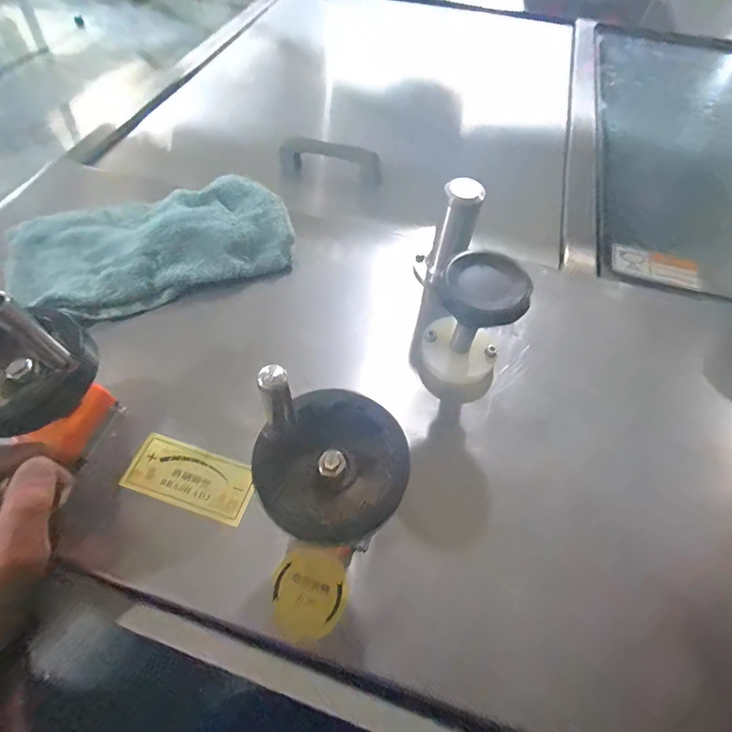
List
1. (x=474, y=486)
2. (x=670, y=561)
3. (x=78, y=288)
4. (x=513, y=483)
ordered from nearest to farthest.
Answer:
(x=474, y=486) < (x=670, y=561) < (x=78, y=288) < (x=513, y=483)

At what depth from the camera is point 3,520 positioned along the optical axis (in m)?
0.249

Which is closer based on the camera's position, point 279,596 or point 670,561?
point 279,596

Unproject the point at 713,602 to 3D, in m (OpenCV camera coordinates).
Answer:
(0.286, 0.196, 0.333)

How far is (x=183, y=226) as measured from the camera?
0.425 meters

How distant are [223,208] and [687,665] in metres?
0.604

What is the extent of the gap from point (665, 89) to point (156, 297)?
97.2 cm

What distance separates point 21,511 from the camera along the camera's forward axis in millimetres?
254

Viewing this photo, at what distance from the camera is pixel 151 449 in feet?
1.119

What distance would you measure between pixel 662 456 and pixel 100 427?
53.5 cm

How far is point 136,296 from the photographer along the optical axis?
0.415m

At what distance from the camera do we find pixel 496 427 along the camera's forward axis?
1.581ft

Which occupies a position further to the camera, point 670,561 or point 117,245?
point 117,245

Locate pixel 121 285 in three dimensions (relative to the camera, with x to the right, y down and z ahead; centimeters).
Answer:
(-25.3, -8.3, 40.9)

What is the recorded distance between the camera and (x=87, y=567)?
0.315 m

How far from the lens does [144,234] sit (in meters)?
0.423

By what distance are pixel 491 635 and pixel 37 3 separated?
1639mm

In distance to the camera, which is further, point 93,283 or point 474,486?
point 93,283

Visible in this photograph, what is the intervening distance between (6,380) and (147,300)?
15.9cm

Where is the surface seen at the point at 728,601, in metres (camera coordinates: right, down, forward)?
(0.292, 0.190, 0.326)

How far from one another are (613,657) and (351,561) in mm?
263

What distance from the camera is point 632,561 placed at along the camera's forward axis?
38.5 centimetres

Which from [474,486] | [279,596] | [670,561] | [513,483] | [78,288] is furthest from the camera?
[513,483]
